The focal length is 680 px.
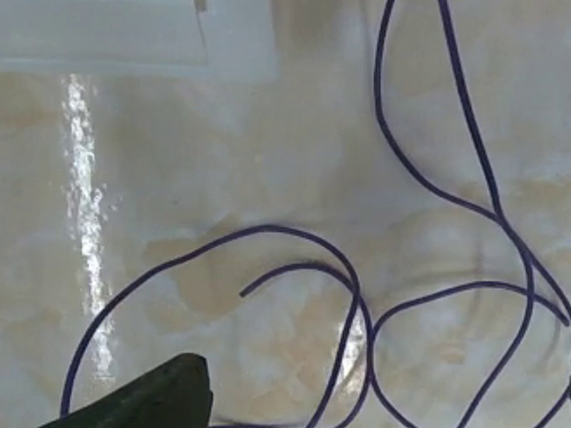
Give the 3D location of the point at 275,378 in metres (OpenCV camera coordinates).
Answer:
(-0.003, 0.053, 0.218)

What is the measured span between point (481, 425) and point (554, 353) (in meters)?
0.034

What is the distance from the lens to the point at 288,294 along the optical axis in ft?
0.691

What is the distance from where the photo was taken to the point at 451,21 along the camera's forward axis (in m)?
0.188

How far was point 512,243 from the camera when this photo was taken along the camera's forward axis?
0.656 feet

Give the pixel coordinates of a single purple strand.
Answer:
(369, 331)

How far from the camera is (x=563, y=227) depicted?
0.647ft

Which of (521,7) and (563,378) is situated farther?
(563,378)

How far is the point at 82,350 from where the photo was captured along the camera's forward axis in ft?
0.727

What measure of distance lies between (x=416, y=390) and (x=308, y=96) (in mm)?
98

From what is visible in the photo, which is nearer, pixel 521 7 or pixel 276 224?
pixel 521 7

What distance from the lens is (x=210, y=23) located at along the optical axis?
0.151 metres

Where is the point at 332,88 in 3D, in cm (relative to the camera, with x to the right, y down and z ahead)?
(1.4, -3.5, 19.5)

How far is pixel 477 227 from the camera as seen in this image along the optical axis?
0.656 ft

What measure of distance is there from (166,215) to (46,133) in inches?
1.57

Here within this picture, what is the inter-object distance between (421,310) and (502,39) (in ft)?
0.271

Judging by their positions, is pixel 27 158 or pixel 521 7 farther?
pixel 27 158

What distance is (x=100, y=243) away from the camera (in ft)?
0.698
